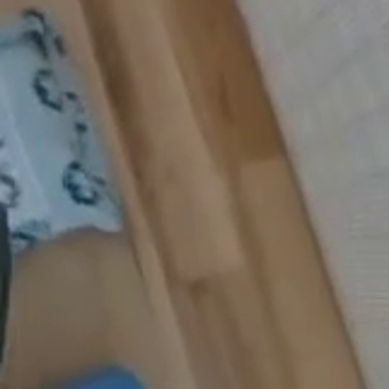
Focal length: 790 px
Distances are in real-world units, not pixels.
d(the point at (235, 201), the point at (110, 199)) ... 7.5 centimetres.
d(the point at (201, 6), the point at (54, 40)) ... 9.5 centimetres.
d(the point at (233, 182), the point at (104, 325)) ... 10.1 centimetres.
range to the point at (201, 6) ... 43.9 centimetres.
camera range to the point at (54, 40) ... 38.8 centimetres.
camera range to the point at (235, 201) ... 42.7 centimetres.
range to the point at (298, 44) ... 38.1 centimetres.
the point at (110, 199) depth estimate ... 38.6 centimetres.
